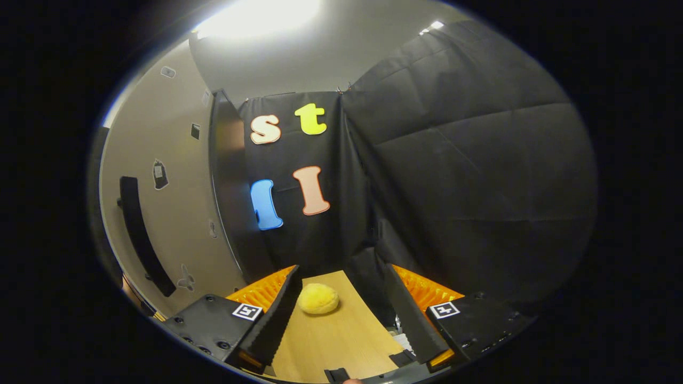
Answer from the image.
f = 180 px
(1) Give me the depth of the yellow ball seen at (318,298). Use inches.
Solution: 19.9 inches
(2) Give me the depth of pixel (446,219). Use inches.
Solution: 20.5 inches
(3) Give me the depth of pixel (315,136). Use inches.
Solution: 40.4 inches
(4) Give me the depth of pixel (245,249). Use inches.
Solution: 16.8 inches
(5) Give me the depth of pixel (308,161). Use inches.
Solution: 39.4 inches
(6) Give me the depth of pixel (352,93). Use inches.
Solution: 37.1 inches
